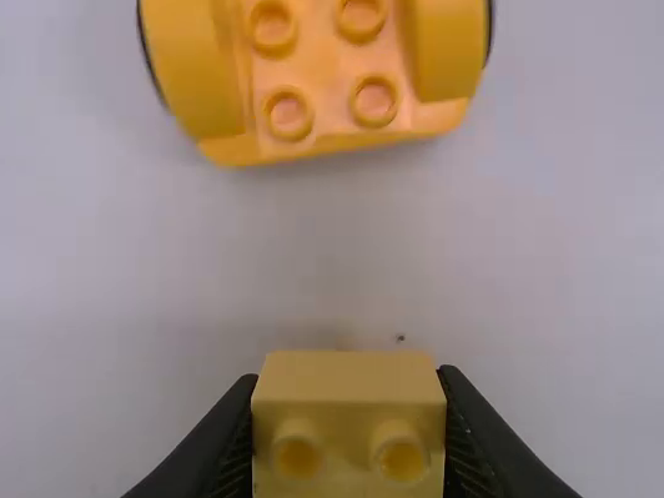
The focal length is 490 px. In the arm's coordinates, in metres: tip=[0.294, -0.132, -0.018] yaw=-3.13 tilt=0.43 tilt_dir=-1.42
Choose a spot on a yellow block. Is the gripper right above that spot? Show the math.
Yellow block: pixel (348, 393)
Where the gripper would land: (348, 397)
Error right in the picture ≈ 0.001 m
Error up in the picture ≈ 0.007 m
Picture right, in the arm's axes = (cos(yaw), sin(yaw)) = (cos(-3.13), sin(-3.13)) = (-1.000, -0.012)
Picture up, in the arm's axes = (-sin(yaw), cos(yaw)) = (0.012, -1.000)
Move = error right · picture right + error up · picture up = 0.001 · (-1.000, -0.012) + 0.007 · (0.012, -1.000) = (-0.001, -0.007) m
Goal = tip + move = (0.294, -0.132) + (-0.001, -0.007) = (0.293, -0.139) m
Distance to move = √((-0.001)² + (-0.007)²) = 0.007 m
Lined up (within 0.02 m)? 0.007 < 0.02, so yes
